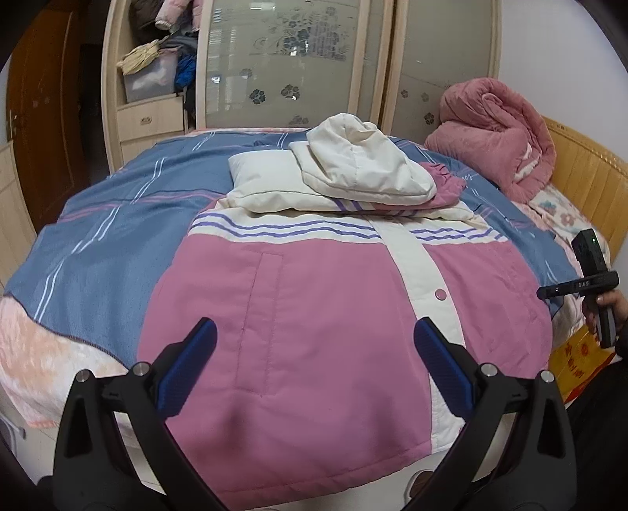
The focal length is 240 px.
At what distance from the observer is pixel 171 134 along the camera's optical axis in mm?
1031

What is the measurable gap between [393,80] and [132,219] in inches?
52.96

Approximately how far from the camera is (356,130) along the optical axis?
346 mm

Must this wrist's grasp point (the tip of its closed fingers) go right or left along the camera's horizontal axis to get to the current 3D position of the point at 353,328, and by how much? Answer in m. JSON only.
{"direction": "right", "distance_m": 0.034}

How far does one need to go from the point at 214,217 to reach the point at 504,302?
39.0cm

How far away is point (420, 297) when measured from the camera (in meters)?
0.244

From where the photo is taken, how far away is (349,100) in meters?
1.079

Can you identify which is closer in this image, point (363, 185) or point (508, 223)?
point (363, 185)

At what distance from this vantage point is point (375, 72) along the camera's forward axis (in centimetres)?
101.1

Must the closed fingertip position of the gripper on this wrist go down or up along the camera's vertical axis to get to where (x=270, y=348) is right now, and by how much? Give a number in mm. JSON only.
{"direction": "down", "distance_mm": 43}

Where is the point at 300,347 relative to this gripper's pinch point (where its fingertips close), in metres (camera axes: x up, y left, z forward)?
(-0.043, 0.011, 0.052)

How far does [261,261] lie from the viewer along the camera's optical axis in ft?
0.777

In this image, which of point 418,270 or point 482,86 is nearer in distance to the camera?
point 418,270

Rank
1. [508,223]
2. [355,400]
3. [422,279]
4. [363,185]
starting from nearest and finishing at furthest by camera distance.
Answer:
1. [355,400]
2. [422,279]
3. [363,185]
4. [508,223]

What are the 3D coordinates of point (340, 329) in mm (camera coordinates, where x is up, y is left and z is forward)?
(-67, -22, 196)

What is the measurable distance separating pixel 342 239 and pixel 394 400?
0.614 feet

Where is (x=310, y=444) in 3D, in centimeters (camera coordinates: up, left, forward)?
(-14.8, 0.3, 14.0)

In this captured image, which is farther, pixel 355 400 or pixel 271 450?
pixel 355 400

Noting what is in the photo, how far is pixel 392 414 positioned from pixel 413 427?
2.4 cm

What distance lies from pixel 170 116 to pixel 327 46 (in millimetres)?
884

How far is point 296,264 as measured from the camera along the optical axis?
9.44 inches

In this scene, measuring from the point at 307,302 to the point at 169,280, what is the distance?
0.132 meters

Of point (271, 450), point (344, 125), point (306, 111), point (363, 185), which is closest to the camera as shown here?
point (271, 450)

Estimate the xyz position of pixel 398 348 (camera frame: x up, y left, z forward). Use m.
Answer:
(-0.087, -0.074, 0.193)

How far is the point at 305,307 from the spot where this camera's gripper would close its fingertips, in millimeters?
77

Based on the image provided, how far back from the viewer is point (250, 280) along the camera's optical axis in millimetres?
217

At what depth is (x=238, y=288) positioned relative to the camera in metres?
0.208
